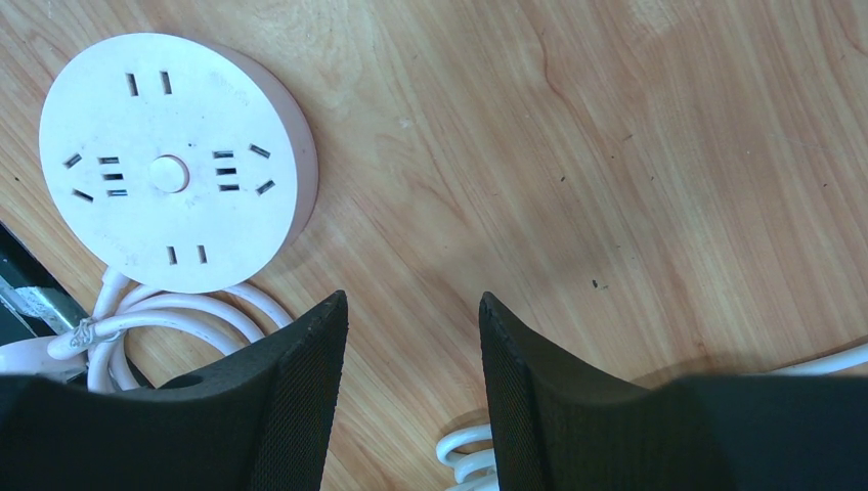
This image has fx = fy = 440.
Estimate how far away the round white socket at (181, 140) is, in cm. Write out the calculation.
Real size: about 9.9 cm
Edges: (151, 285), (202, 44)
Size in the image = sqrt((202 - 151)^2 + (285 - 44)^2) = 246 px
Depth = focal length * real size / size in the image = 440 * 9.9 / 246 = 17.7 cm
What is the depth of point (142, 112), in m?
0.161
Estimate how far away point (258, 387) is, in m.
0.071
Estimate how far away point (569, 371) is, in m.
0.080
